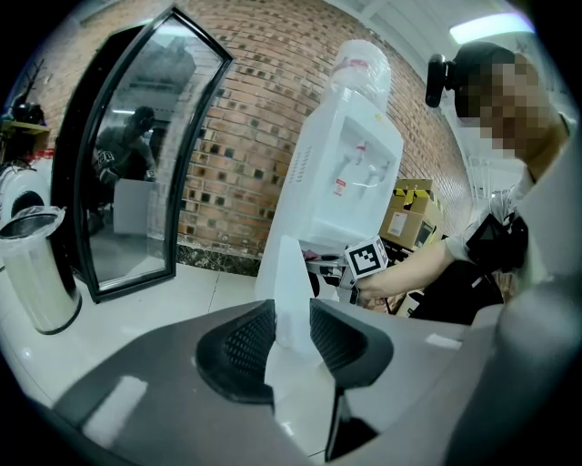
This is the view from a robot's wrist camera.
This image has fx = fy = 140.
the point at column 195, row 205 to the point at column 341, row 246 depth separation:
21.6 centimetres
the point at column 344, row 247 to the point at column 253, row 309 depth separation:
31.5 centimetres
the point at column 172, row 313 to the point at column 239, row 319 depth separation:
30.4 centimetres
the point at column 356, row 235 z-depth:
39.9 centimetres
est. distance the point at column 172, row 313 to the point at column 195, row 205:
49.7 centimetres
